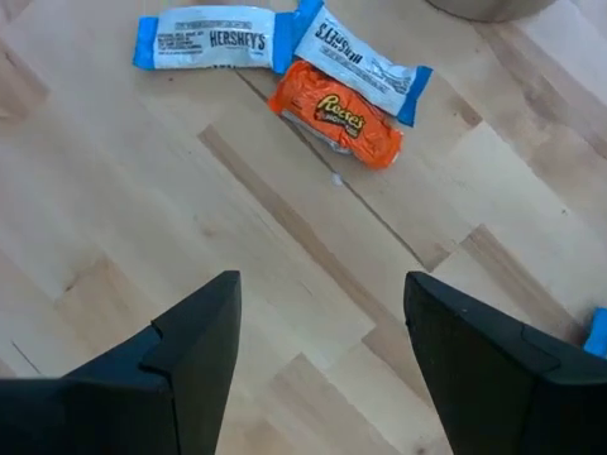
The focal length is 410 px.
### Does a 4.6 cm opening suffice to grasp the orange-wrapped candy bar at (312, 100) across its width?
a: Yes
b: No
a

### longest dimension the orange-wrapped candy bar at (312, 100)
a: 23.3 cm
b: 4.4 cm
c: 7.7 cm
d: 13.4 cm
c

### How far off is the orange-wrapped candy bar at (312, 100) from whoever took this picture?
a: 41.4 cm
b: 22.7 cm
b

